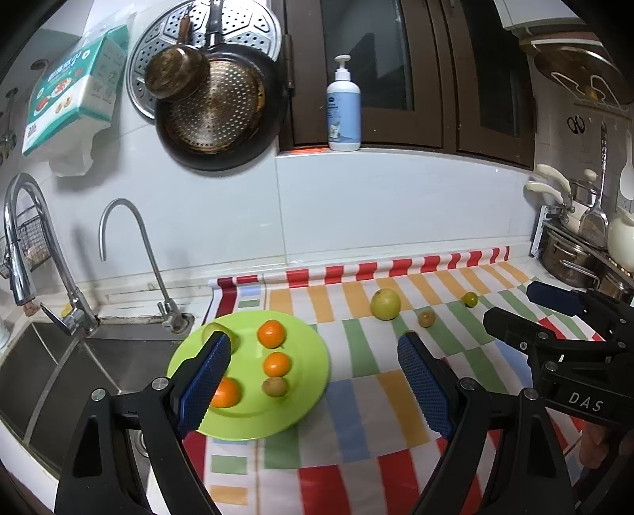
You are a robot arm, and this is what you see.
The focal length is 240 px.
distance from camera to the large yellow-green fruit at column 386, row 301, in centimeters? The camera is 36.1 centimetres from the large yellow-green fruit at column 386, row 301.
Depth reading at the lime green plate, in centimeters? About 23.2 centimetres from the camera.
Could you tell me the width of the orange at column 272, row 333, in centimeters? Best guess: 3.6 centimetres.
